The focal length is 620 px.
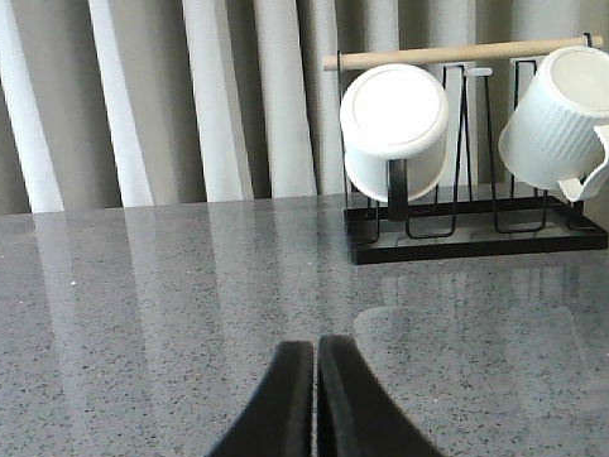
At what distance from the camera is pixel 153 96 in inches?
29.55

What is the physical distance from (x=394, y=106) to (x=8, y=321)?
34.3 centimetres

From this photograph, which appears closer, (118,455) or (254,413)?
(254,413)

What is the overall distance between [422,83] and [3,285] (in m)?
0.402

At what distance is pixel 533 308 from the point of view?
0.435 meters

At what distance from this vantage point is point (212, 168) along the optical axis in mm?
772

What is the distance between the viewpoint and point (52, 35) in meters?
0.743

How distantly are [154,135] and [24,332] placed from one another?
34.9 centimetres

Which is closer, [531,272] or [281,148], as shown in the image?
[531,272]

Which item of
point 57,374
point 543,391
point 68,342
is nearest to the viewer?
point 543,391

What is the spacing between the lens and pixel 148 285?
534mm

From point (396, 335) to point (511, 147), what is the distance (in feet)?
0.706

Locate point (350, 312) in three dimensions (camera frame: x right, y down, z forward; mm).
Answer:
(34, 62, 453)

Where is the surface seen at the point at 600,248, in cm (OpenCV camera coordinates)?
(25.7, 1.7, 53.1)

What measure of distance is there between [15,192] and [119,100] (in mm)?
201

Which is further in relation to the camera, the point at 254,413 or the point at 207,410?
the point at 207,410

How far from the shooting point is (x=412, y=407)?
1.111ft

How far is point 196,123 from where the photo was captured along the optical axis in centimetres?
79.2

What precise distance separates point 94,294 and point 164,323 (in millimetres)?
99

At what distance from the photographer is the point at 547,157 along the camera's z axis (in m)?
0.500

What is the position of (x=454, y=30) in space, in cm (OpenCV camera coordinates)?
(17.2, -22.7, 70.7)

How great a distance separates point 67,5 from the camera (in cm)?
74.6

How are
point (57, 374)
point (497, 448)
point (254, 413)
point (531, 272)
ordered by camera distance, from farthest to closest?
point (531, 272)
point (57, 374)
point (497, 448)
point (254, 413)
